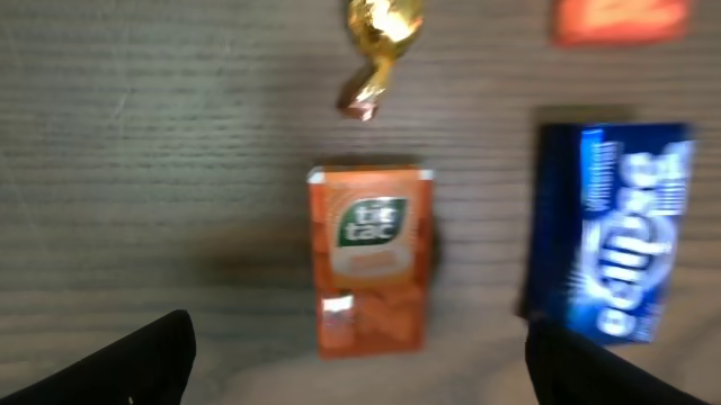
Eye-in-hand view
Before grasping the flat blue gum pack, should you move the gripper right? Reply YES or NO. YES.
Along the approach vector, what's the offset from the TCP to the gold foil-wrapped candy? Approx. 1.6 inches.
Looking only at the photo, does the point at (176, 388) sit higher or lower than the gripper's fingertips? Lower.
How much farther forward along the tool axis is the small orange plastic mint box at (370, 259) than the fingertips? Approx. 0.7 inches.
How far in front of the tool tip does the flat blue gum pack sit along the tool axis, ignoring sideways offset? Approx. 1.1 inches.
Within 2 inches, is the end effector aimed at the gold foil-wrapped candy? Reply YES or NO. NO.
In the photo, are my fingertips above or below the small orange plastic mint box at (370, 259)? Below.
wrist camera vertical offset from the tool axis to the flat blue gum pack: 0.8 inches up.
